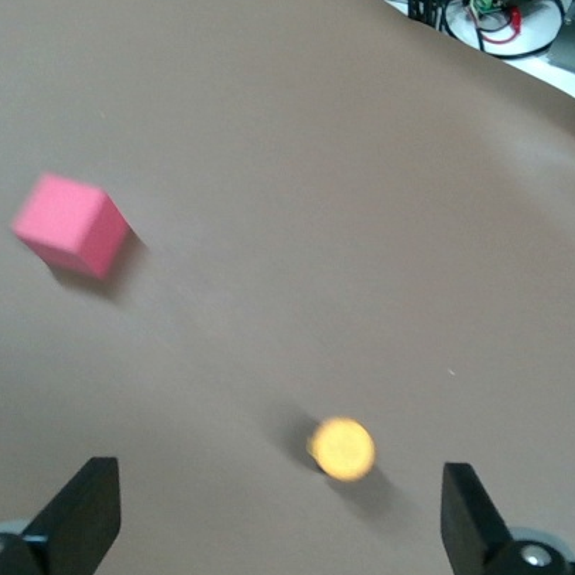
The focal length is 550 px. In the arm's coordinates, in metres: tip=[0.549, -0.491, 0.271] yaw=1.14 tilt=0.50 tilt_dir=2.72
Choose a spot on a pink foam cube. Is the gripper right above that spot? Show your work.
Pink foam cube: pixel (71, 223)
Going straight down, the gripper lands at: (308, 510)
Gap right in the picture ≈ -0.191 m
Gap up in the picture ≈ 0.221 m
Picture right, in the arm's axes = (cos(yaw), sin(yaw)) = (cos(1.14), sin(1.14)) = (0.418, 0.909)
Picture up, in the arm's axes = (-sin(yaw), cos(yaw)) = (-0.909, 0.418)
Move = gap right * picture right + gap up * picture up = -0.191 * (0.418, 0.909) + 0.221 * (-0.909, 0.418) = (-0.281, -0.081) m
Target = tip + move = (0.549, -0.491) + (-0.281, -0.081) = (0.268, -0.572) m
Distance to move = sqrt((-0.281)^2 + (-0.081)^2) = 0.292 m
Lined up (within 0.02 m)? 0.292 >= 0.02, so no
